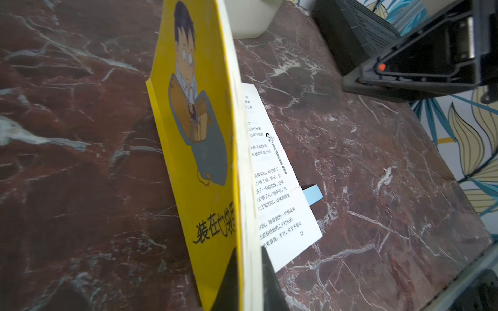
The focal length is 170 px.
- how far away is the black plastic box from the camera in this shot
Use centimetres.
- 42.0 cm
